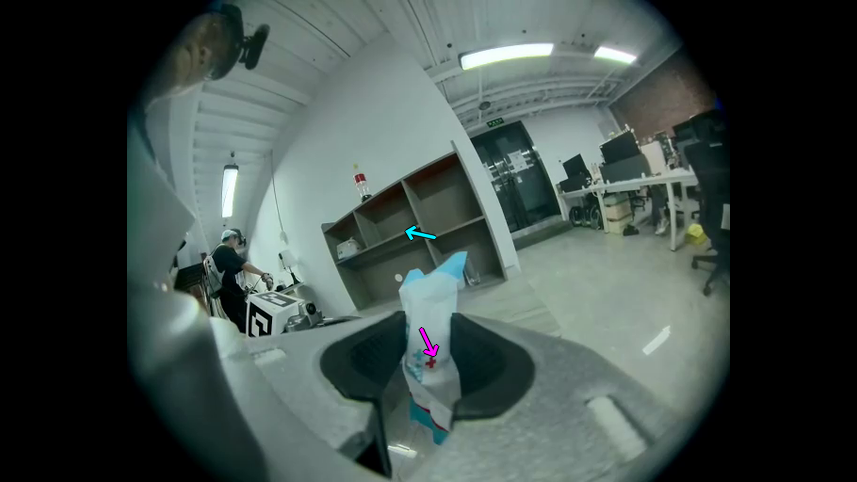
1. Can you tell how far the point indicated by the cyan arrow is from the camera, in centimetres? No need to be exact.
Roughly 61 cm.
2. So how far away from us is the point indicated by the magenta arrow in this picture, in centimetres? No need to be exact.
Roughly 9 cm.
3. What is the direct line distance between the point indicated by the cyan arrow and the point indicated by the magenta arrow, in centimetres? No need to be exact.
Roughly 54 cm.
